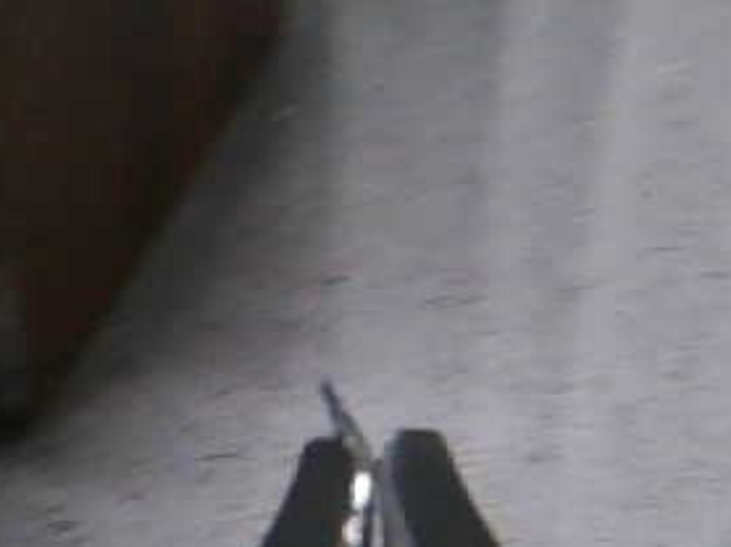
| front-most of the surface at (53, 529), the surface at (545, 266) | The surface at (53, 529). |
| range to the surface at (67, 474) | 33.8 cm. |
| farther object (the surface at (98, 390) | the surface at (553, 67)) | The surface at (553, 67). |
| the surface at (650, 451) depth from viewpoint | 34.5 cm. |
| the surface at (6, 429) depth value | 34.8 cm. |
